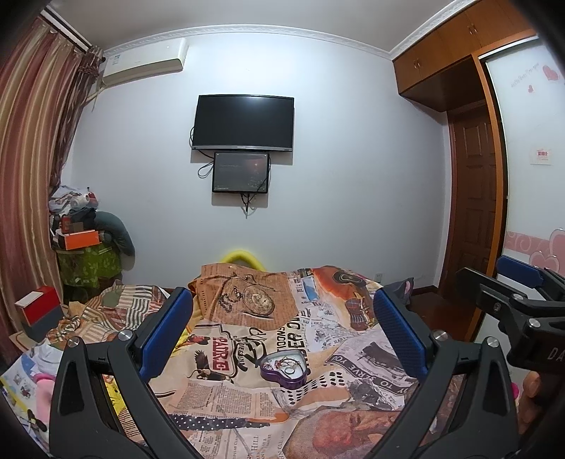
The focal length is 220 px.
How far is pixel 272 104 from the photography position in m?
1.411

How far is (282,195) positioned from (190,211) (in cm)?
69.6

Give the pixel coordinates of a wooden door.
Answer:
[475,219]

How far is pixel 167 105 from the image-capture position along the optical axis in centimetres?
134.9

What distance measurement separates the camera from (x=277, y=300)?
81.8cm

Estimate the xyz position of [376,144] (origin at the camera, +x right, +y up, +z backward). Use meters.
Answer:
(0.804, 0.711, -1.644)

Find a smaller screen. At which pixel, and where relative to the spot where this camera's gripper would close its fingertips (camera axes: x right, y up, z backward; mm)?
(241, 172), offset (-289, 415, -1319)

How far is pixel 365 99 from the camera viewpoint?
1.575 meters

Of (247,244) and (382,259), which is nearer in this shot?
(247,244)

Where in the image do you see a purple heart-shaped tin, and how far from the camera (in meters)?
(284, 369), 0.380 meters

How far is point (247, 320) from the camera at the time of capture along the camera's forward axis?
0.662m

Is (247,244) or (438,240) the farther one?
(438,240)

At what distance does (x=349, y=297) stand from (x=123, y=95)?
2.250 metres

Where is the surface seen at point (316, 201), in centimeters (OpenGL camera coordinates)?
(25.3, 20.1, -163.0)

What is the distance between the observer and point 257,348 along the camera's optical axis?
1.494ft

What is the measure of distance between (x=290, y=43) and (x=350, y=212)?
5.257 feet

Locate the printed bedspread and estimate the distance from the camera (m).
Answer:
(247, 399), 0.304 m

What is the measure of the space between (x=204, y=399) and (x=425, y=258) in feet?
7.492

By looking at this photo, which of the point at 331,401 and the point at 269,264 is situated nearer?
the point at 331,401

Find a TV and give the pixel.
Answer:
[244, 122]

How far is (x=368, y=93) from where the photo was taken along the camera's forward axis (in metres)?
1.570

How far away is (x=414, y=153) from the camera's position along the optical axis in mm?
1712
